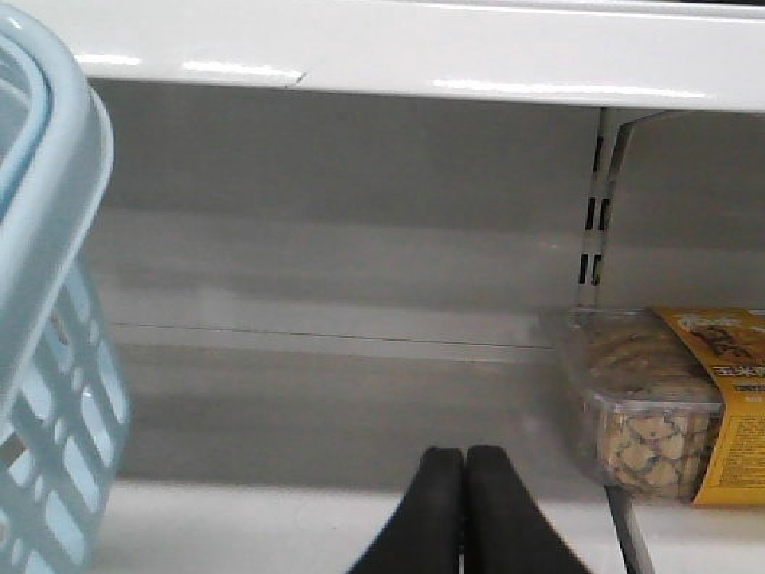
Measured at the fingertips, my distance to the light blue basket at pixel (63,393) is 6.1 in.
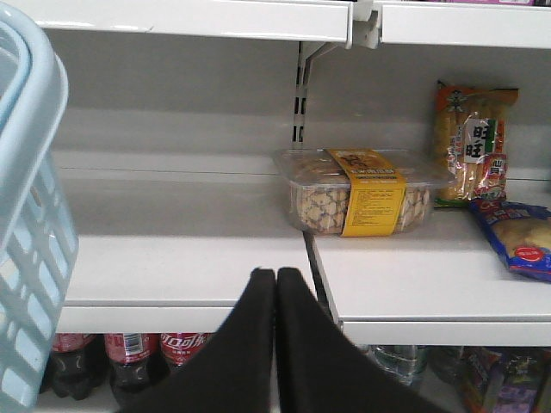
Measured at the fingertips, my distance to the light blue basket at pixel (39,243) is 5.6 in.
